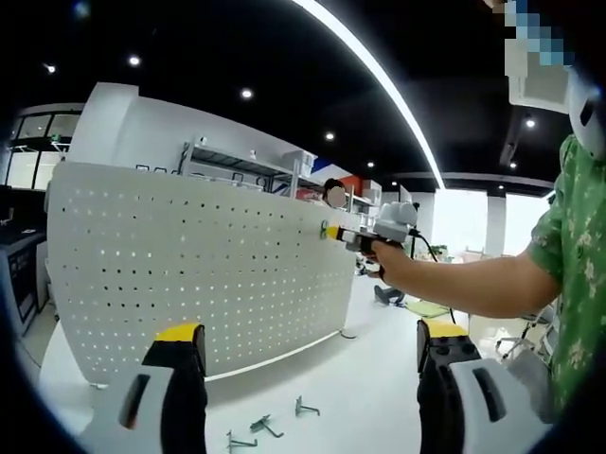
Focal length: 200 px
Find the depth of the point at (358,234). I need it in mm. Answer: 370 mm
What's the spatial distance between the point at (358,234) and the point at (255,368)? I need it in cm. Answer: 36.2 cm
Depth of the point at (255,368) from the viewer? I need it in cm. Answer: 35.3 cm
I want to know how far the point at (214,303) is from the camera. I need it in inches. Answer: 11.5 in
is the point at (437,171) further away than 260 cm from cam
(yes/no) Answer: yes
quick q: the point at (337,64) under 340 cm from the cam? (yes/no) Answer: yes
